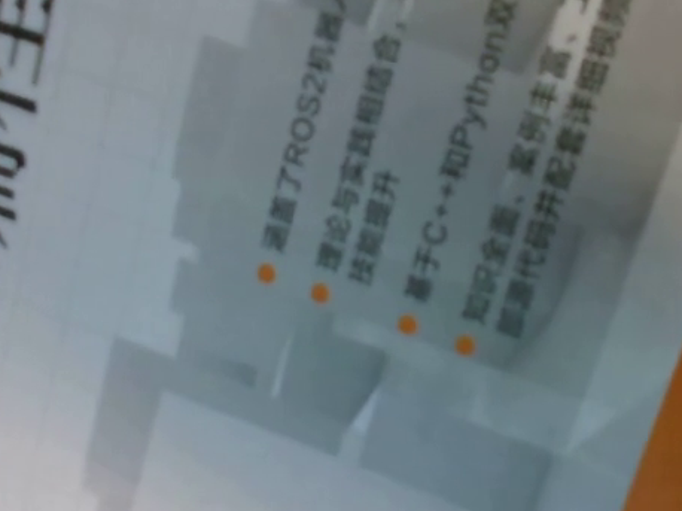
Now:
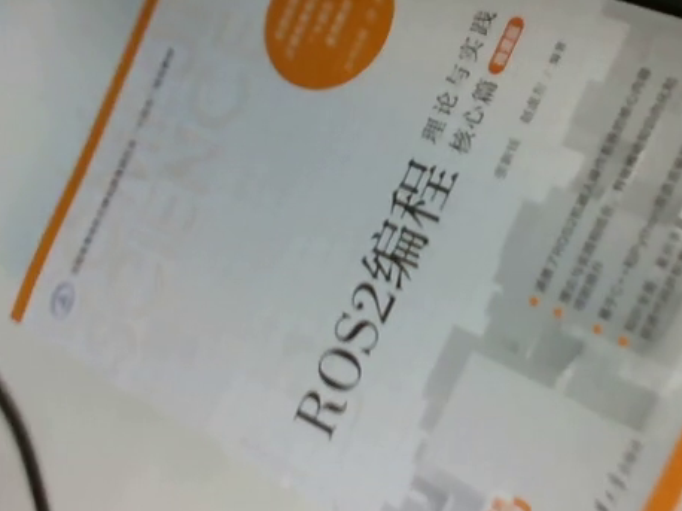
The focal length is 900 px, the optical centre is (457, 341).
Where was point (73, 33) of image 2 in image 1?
out of view
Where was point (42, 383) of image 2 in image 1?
out of view
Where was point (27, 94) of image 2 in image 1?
out of view
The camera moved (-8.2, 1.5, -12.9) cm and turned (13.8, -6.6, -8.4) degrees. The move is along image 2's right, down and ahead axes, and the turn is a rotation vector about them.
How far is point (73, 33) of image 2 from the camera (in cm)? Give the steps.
Match in image 1: out of view, so can't triangulate
Depth ~ 42.7 cm
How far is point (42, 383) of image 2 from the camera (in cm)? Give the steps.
Match in image 1: out of view, so can't triangulate
Depth ~ 40.0 cm
